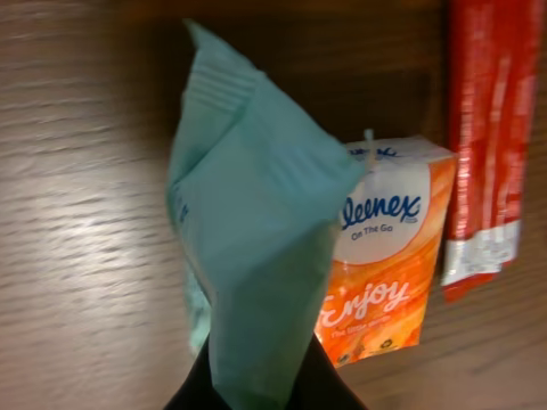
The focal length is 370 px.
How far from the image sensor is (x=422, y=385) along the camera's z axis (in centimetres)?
19.5

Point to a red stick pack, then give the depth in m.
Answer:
[489, 137], 0.123 m

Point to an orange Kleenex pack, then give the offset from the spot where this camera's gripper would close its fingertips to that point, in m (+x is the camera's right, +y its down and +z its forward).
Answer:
(392, 262), offset (0.041, -0.017, 0.018)

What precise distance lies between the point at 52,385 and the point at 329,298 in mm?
113

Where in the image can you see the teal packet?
(255, 228)

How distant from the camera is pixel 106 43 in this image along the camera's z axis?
0.297 feet

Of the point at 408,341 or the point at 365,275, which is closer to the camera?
the point at 365,275

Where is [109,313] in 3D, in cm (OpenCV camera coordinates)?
(-5.8, 3.9, 12.7)

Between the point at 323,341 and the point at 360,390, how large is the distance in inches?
3.53

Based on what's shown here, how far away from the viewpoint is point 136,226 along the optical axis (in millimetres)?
115

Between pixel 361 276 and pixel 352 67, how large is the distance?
0.202 ft

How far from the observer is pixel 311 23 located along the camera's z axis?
0.102 meters

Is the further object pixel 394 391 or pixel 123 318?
pixel 394 391

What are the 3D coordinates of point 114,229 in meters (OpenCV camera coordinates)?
(-0.050, 0.008, 0.114)

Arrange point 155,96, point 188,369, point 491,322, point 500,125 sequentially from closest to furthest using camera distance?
point 155,96
point 500,125
point 188,369
point 491,322

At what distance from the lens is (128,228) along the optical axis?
11.5 centimetres

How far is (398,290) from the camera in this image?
0.119m

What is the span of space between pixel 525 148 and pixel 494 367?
12.8 centimetres

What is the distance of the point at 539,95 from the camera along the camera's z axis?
0.429 feet

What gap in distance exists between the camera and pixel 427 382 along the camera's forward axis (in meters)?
0.195
